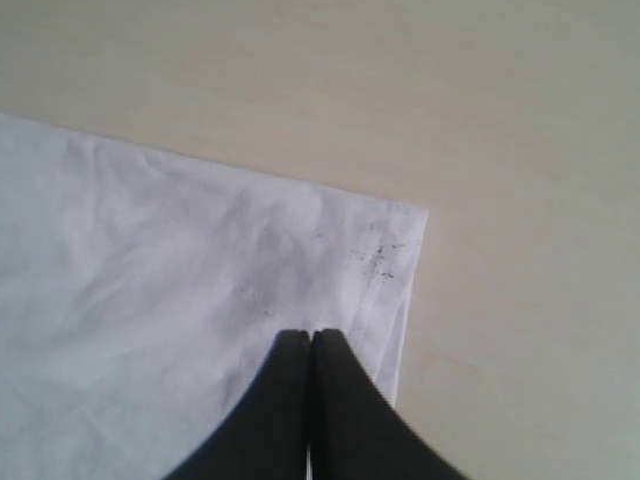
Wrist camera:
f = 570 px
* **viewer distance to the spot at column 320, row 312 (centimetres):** 29.5
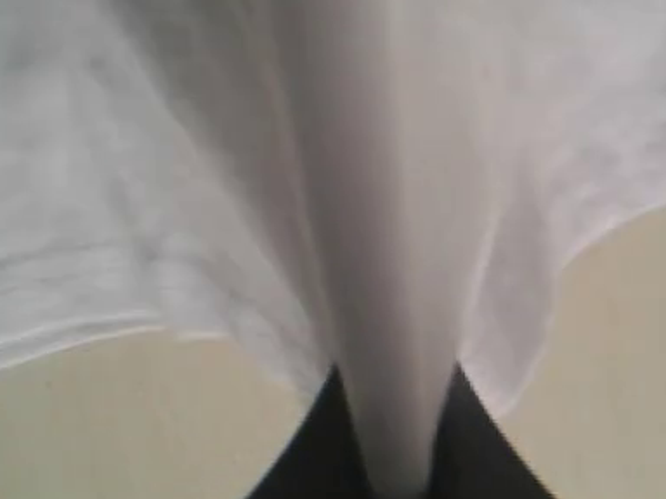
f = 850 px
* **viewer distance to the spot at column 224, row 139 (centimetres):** 22.6
